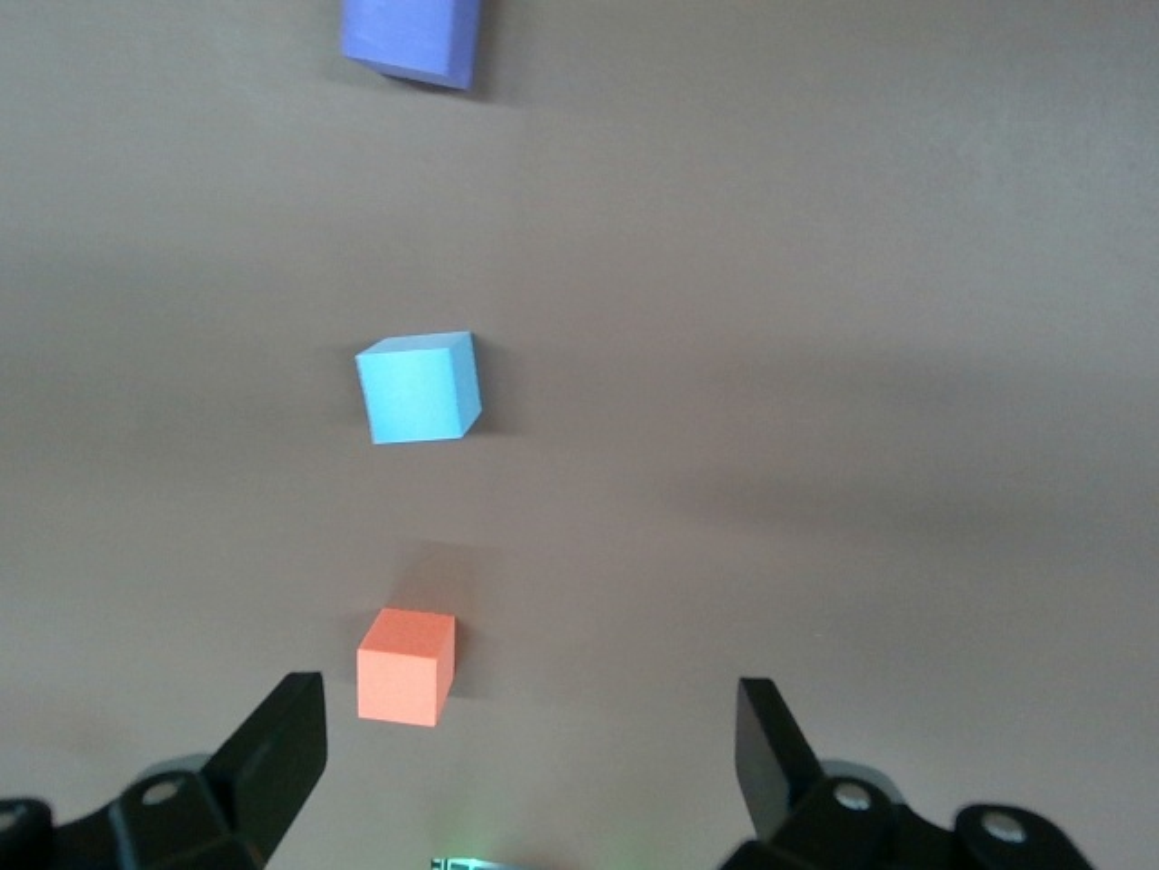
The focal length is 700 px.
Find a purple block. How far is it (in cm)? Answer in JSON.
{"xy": [413, 37], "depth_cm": 38.1}
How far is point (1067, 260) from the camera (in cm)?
45.7
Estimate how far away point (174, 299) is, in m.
0.497
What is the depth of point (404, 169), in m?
0.461
